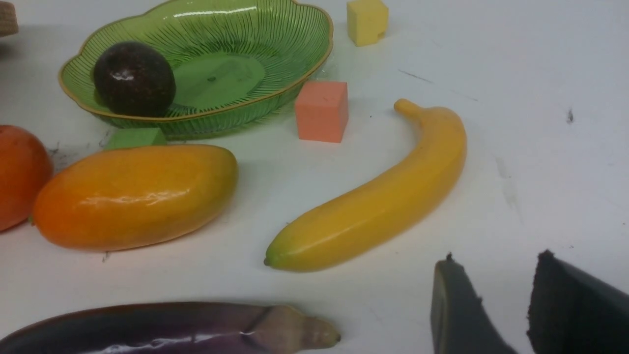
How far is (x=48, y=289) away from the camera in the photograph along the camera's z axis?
27.2 centimetres

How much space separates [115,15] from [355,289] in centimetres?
53.1

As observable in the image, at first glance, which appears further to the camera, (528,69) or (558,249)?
(528,69)

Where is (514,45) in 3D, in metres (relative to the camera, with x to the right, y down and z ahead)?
(0.190, -0.140, 0.449)

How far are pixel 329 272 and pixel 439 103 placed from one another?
196mm

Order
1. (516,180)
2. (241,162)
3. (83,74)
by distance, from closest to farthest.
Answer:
(516,180), (241,162), (83,74)

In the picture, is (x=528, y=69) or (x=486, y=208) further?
(x=528, y=69)

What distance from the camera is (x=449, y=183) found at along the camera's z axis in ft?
0.938

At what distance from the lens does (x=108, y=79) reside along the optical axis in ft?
1.166

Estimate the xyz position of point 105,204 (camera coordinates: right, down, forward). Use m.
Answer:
(-0.124, 0.011, 0.255)

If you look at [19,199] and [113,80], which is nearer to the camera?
[19,199]

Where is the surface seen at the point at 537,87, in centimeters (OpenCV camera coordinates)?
(18.6, -8.5, 39.1)

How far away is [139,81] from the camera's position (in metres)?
0.357

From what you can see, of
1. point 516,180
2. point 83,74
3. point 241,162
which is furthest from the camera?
point 83,74

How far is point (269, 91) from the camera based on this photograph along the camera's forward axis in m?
0.418

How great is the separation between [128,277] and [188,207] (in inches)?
2.29

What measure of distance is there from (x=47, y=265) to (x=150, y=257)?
6.6cm

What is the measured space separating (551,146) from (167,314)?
0.936ft

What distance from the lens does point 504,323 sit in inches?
9.16

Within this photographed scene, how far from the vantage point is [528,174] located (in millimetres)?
312

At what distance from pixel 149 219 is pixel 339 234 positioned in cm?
11.2

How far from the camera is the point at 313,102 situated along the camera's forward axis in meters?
0.338

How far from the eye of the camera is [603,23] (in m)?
0.470
